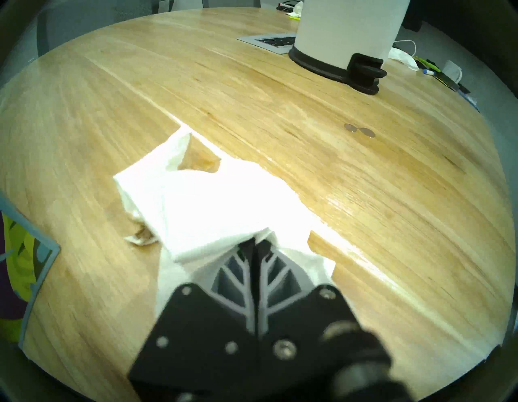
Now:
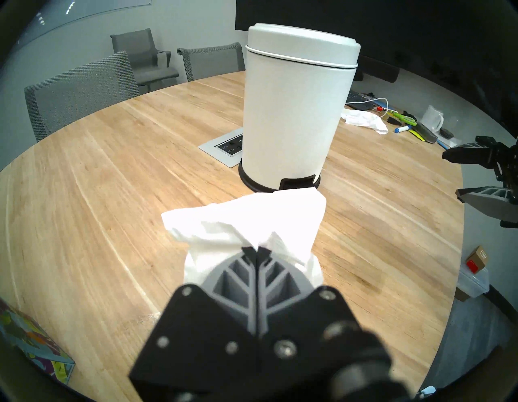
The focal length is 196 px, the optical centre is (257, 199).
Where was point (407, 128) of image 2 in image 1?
[432, 73]
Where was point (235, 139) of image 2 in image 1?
[276, 38]
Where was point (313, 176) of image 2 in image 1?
[381, 61]
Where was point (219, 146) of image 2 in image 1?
[260, 40]
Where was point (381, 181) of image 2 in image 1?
[429, 97]
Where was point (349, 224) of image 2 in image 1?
[418, 116]
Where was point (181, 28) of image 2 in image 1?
out of view
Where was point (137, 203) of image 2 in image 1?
[175, 67]
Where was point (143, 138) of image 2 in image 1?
[169, 32]
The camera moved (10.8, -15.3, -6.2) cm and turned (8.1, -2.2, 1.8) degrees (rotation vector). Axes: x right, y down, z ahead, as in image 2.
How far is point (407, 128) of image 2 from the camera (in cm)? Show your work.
In image 1: (432, 73)
Lens distortion: too large to triangulate
Depth ~ 70.0 cm
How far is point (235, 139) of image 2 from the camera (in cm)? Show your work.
In image 1: (276, 38)
Lens distortion: too large to triangulate
Depth ~ 52.4 cm
